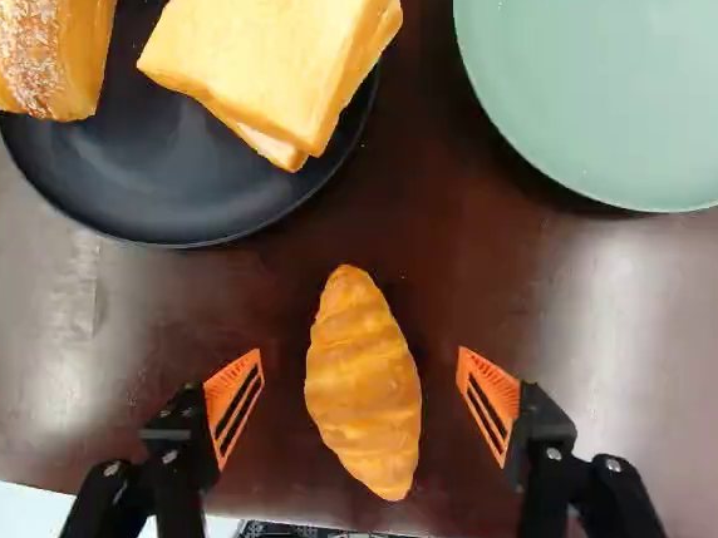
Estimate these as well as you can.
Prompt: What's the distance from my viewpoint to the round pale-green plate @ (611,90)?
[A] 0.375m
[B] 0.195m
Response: B

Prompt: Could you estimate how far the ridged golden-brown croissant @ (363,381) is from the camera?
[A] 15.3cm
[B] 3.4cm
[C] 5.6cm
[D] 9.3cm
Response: A

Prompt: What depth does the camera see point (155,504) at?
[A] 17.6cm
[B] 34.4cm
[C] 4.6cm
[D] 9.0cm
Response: D

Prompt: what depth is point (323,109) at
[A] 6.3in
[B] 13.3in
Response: A

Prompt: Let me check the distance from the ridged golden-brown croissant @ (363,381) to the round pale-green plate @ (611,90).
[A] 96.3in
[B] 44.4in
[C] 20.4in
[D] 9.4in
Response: D

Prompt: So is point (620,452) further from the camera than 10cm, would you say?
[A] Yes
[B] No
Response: A

